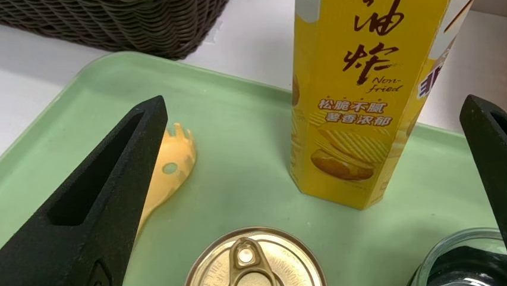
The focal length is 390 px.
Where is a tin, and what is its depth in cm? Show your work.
Position in the image: (255, 282)
Endpoints: (188, 277), (324, 279)
Size in pixels = √((324 - 188)² + (279 - 277)²) = 136 px
Actual size ≈ 6.4 cm
Depth = focal length × actual size / size in pixels = 390 × 6.4 / 136 = 18.4 cm
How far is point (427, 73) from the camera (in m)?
0.14
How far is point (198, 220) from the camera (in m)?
0.24
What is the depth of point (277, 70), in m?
0.32
